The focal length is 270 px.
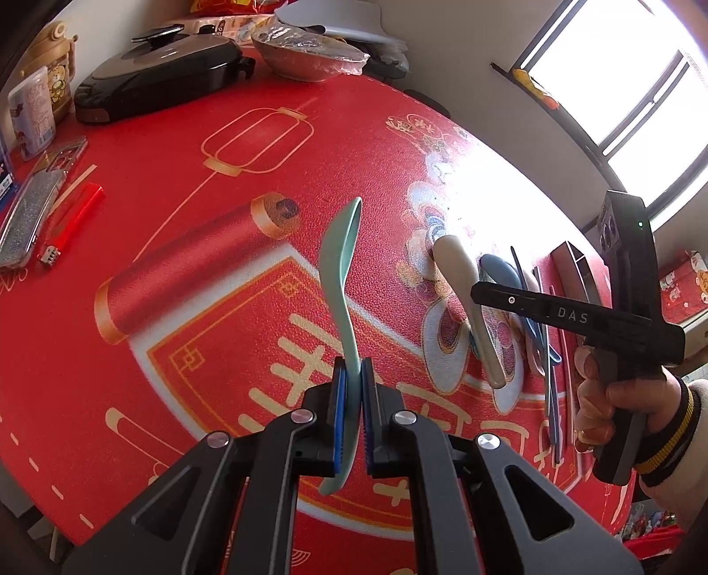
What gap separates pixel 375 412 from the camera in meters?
0.084

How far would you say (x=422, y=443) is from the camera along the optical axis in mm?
67

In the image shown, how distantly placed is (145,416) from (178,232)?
126 mm

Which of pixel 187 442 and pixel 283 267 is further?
pixel 283 267

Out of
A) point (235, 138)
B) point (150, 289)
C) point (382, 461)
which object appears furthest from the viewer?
point (235, 138)

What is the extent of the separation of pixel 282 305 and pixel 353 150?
208 millimetres

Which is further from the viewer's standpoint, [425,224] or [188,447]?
[425,224]

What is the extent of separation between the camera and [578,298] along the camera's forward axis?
307mm

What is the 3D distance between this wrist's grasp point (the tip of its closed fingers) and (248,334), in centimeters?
6.8

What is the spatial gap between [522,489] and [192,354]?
16.5 cm

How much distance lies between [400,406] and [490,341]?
0.148 meters

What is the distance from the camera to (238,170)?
20.8 cm

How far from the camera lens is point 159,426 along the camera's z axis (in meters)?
0.110

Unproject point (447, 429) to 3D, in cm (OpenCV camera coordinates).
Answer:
(7.0, 9.9, 17.2)

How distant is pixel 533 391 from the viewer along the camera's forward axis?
22.1cm

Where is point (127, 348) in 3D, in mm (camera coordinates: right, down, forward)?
(-135, 32, 120)

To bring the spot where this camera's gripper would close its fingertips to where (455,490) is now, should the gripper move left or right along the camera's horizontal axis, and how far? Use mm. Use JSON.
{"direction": "right", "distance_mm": 25}

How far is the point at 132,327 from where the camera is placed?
4.97 inches

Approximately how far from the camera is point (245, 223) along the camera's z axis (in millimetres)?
188

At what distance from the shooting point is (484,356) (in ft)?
0.660

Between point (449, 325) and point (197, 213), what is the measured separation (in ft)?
0.721

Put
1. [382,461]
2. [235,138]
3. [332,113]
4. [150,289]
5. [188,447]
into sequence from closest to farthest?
1. [382,461]
2. [188,447]
3. [150,289]
4. [235,138]
5. [332,113]

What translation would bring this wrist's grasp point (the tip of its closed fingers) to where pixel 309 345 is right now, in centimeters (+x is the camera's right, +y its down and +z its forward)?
(-2.6, -0.3, 3.6)

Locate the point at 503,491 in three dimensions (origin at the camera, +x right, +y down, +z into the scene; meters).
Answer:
(0.037, 0.048, 0.045)

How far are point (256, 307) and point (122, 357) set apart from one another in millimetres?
95

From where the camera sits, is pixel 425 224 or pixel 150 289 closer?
pixel 150 289

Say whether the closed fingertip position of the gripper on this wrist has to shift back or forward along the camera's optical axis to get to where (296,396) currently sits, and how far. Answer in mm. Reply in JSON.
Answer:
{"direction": "forward", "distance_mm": 19}
